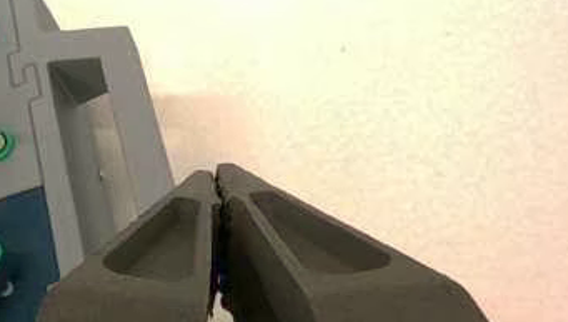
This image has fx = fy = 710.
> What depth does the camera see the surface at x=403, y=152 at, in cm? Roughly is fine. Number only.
35
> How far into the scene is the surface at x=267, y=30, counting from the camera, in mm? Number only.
380
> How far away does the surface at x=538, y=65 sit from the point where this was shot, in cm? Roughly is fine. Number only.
37
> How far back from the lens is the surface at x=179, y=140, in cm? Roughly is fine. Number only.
36
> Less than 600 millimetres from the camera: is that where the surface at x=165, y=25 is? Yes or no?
Yes
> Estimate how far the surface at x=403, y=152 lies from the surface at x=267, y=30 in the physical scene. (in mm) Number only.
96
